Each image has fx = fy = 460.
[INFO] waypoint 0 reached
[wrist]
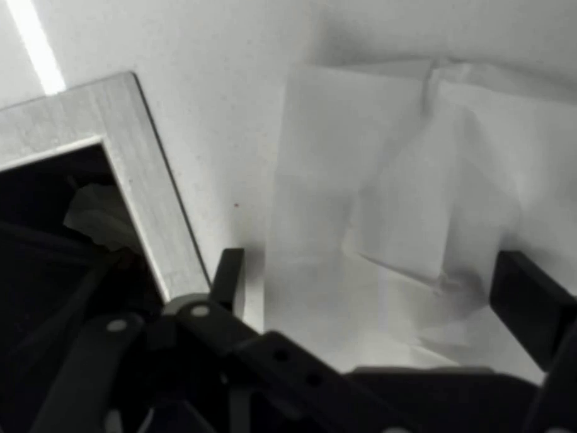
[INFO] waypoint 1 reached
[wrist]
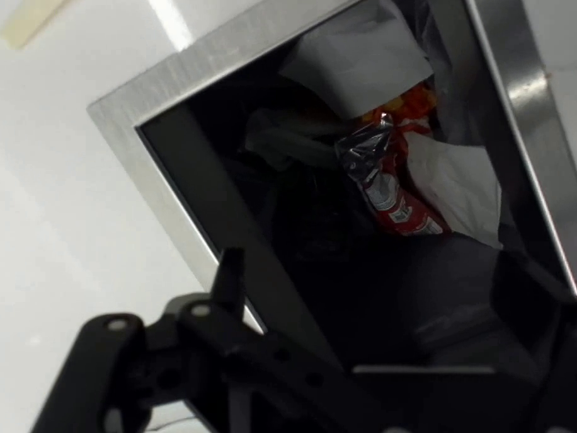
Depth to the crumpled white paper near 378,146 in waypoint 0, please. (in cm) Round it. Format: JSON {"answer_cm": 15}
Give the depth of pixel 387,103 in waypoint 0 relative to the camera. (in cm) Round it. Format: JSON {"answer_cm": 14}
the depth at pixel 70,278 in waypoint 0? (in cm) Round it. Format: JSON {"answer_cm": 48}
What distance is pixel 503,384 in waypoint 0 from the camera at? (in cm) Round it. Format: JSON {"answer_cm": 9}
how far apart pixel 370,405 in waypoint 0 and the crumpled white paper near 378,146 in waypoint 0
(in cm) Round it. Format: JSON {"answer_cm": 9}
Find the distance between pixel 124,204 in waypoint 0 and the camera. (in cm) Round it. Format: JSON {"answer_cm": 17}
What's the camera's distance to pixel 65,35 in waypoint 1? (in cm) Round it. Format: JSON {"answer_cm": 21}
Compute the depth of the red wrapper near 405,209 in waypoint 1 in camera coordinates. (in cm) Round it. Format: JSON {"answer_cm": 49}
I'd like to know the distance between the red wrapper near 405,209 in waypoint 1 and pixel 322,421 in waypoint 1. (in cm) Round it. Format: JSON {"answer_cm": 44}
